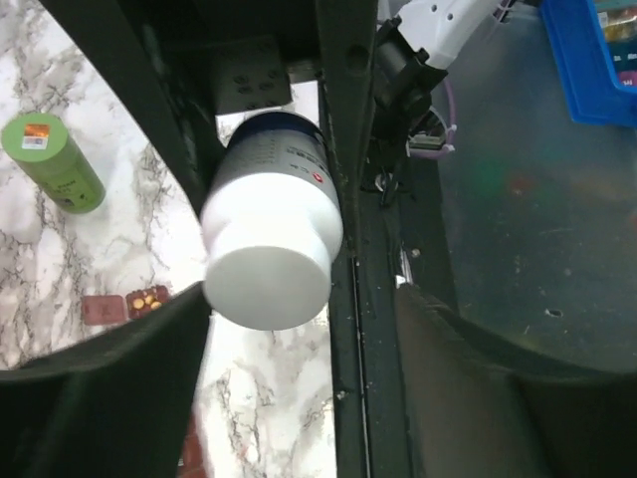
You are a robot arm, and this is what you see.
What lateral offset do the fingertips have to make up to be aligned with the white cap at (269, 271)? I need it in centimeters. left 0.9
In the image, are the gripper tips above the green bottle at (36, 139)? no
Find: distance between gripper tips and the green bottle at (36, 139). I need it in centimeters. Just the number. 31.1
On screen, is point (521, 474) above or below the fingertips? below
